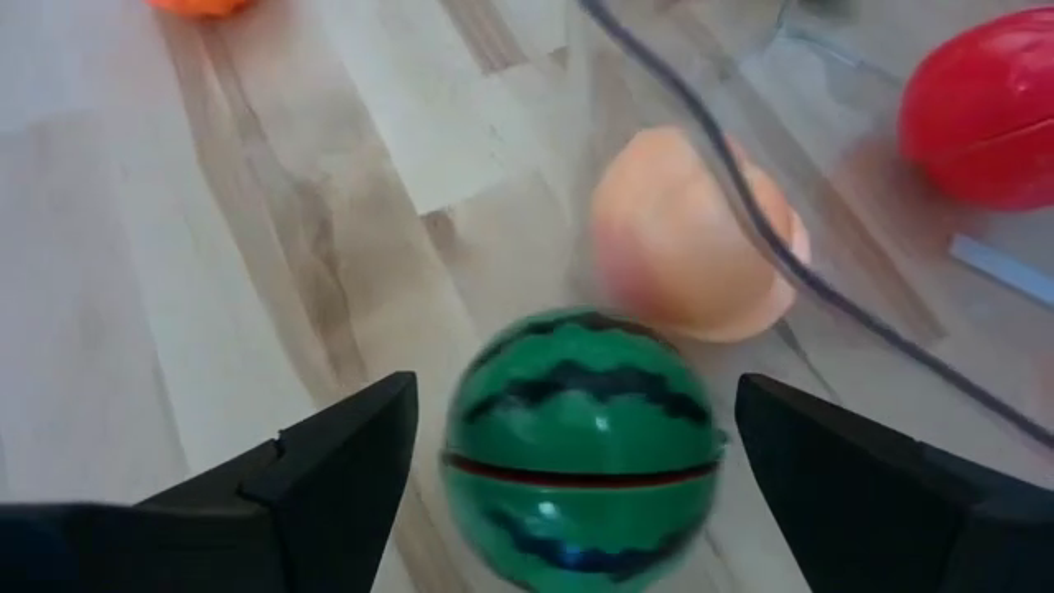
true width of the peach-coloured fruit: 38 millimetres
object length the peach-coloured fruit: 57 millimetres
measured distance the peach-coloured fruit located at column 692, row 231 to the striped dark-green melon located at column 575, row 445: 61 millimetres
